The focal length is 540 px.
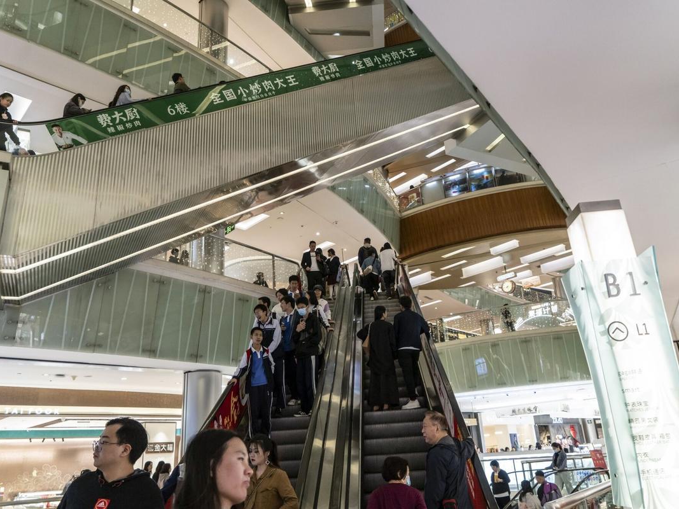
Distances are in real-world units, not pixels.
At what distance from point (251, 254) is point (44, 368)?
459cm

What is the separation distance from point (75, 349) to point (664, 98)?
8.45 meters

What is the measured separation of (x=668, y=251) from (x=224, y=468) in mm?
6421

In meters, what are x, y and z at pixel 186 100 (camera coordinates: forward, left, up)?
(8.15, 2.33, 2.35)

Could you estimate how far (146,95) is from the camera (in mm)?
10745

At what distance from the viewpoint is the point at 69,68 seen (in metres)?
9.49

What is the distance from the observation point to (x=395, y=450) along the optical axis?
5.45m

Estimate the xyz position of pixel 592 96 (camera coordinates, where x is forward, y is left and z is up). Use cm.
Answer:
(355, -165, 103)

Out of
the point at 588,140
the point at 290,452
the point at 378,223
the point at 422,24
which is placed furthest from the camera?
the point at 378,223

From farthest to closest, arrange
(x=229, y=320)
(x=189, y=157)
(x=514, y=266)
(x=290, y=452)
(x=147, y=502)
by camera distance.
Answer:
(x=514, y=266)
(x=229, y=320)
(x=189, y=157)
(x=290, y=452)
(x=147, y=502)

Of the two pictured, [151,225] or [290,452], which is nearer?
[290,452]

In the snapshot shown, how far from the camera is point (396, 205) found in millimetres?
19707

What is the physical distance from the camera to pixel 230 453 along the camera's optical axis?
154cm

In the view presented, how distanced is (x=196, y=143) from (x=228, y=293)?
13.3 feet

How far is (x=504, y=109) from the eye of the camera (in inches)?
151

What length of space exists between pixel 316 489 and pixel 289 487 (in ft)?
3.64

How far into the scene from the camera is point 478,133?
9.83 m

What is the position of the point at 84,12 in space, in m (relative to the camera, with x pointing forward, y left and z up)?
(9.72, 4.65, 4.42)

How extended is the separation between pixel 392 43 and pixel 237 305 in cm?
1402

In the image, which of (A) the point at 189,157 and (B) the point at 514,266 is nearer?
(A) the point at 189,157

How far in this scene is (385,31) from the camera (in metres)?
21.2

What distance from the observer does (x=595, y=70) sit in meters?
3.31

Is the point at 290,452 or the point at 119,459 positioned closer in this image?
the point at 119,459
